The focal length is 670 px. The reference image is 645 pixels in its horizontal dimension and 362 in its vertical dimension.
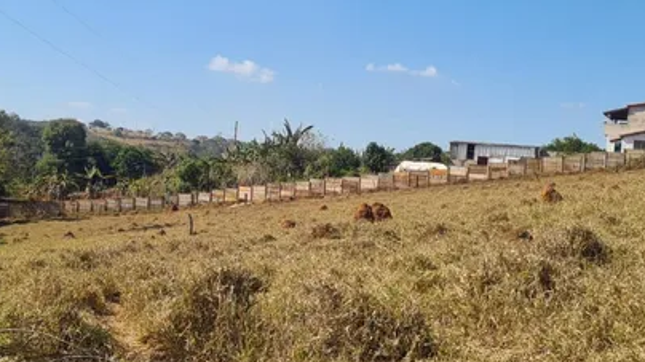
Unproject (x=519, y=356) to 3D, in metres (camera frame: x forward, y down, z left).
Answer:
(5.83, 1.48, -1.66)

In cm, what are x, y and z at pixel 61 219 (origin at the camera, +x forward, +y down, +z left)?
(4095, 237, 1626)

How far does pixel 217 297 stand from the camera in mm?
7621

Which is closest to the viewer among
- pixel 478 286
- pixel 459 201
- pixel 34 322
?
pixel 34 322

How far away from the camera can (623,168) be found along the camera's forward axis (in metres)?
32.2

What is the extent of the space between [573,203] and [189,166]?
118 ft

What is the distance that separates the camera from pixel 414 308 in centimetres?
724

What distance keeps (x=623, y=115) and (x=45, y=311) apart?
55.9 meters

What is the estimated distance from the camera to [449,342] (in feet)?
21.8

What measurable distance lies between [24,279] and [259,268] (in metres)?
3.90

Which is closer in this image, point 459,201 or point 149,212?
point 459,201

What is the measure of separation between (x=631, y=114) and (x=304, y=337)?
54176 millimetres

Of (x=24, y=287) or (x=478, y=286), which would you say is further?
(x=24, y=287)

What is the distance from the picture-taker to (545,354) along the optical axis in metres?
5.77

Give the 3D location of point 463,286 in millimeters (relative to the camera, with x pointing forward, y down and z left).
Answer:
(7815, 1197, -1602)

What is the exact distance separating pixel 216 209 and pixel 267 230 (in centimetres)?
1597

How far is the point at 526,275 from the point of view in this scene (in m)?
7.69

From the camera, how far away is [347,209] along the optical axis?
28242 mm

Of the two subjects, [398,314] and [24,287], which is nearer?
[398,314]

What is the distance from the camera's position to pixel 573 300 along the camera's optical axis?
275 inches

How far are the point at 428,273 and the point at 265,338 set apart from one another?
9.90 feet

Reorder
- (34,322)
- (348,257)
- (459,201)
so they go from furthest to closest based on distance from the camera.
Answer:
(459,201) > (348,257) > (34,322)

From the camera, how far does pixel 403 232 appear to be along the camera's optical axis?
50.8 ft
